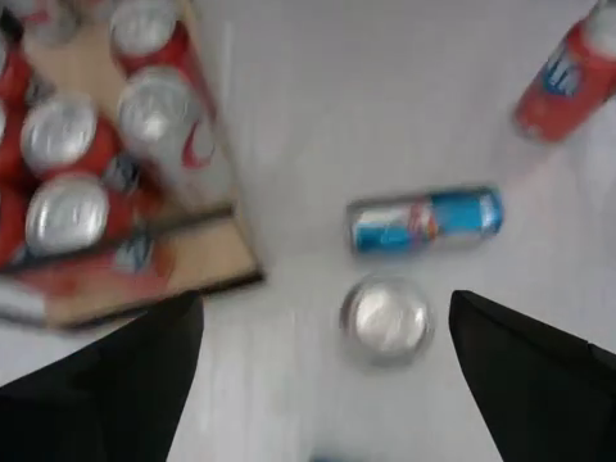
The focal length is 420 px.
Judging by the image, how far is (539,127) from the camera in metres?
0.43

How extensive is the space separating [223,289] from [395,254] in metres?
0.17

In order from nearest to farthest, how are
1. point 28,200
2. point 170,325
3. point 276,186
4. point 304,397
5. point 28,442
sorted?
1. point 28,442
2. point 170,325
3. point 28,200
4. point 304,397
5. point 276,186

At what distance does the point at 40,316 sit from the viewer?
38.2 centimetres

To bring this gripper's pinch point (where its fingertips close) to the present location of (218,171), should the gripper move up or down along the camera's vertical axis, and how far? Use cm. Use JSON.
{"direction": "up", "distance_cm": 6.9}

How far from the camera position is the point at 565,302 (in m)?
0.40

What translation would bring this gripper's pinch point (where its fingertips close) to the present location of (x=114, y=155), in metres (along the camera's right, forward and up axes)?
(-0.142, 0.179, 0.074)

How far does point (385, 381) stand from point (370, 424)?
0.127ft

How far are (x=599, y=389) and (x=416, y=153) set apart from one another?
413mm

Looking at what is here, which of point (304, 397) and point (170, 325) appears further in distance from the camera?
point (304, 397)

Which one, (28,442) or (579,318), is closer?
(28,442)

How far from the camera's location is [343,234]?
1.391 ft

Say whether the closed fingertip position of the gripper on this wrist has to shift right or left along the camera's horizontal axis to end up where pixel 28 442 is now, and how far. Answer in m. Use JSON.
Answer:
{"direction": "left", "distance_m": 0.035}

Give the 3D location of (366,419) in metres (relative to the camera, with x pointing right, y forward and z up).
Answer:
(0.051, 0.365, -0.165)

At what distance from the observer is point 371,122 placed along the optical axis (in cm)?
46.8

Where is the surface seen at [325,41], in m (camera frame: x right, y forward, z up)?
(0.020, 0.509, 0.231)

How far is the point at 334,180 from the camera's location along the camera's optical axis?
445mm

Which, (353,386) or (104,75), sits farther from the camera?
(104,75)

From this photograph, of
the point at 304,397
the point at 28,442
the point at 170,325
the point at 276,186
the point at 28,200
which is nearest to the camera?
the point at 28,442

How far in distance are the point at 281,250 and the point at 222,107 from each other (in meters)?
0.19

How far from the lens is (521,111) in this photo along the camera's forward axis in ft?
1.46

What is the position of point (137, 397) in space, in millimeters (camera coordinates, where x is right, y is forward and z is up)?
(-29, 69, -28)

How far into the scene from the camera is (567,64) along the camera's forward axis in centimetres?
36.9

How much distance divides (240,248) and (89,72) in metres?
0.27

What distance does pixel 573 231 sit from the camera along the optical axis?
422mm

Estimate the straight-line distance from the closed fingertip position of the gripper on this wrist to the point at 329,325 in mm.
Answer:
292

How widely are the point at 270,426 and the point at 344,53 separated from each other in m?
0.42
